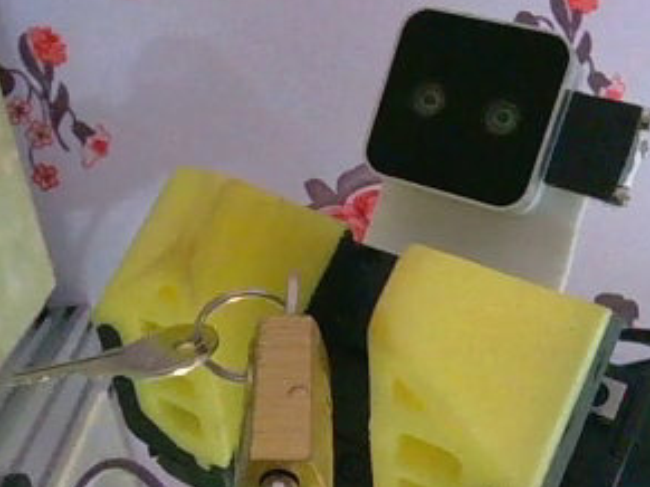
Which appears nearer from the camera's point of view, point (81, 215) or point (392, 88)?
point (392, 88)

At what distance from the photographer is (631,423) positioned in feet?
0.63

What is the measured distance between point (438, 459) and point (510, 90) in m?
0.10

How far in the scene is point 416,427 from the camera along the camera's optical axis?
13.0 cm

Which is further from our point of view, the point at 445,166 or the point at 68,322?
the point at 68,322

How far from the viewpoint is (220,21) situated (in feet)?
2.05

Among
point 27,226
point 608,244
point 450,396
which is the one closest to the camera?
point 450,396

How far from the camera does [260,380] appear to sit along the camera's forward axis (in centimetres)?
10.1

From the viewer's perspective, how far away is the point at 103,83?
0.63 meters

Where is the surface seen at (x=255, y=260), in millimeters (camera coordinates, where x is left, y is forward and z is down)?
(12, 151, 3)

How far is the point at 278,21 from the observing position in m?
0.63

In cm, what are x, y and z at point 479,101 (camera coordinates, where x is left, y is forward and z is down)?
(-3.6, 21.0, -3.3)

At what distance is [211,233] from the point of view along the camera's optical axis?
152 millimetres

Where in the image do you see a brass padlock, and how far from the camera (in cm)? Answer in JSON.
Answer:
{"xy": [287, 412], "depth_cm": 9.6}

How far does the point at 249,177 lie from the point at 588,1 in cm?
26.9

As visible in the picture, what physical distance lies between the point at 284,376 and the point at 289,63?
21.79 inches

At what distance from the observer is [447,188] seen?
212 mm
